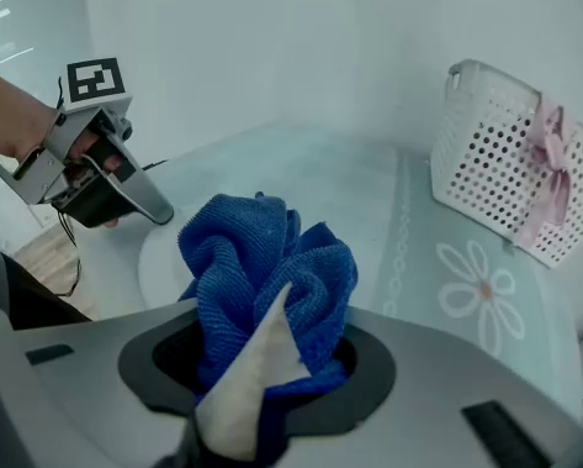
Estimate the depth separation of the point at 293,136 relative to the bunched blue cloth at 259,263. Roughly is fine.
by 322 mm
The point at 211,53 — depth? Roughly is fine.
Looks like 427 mm.
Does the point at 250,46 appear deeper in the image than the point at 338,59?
Yes
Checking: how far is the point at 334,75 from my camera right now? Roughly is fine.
395 mm.
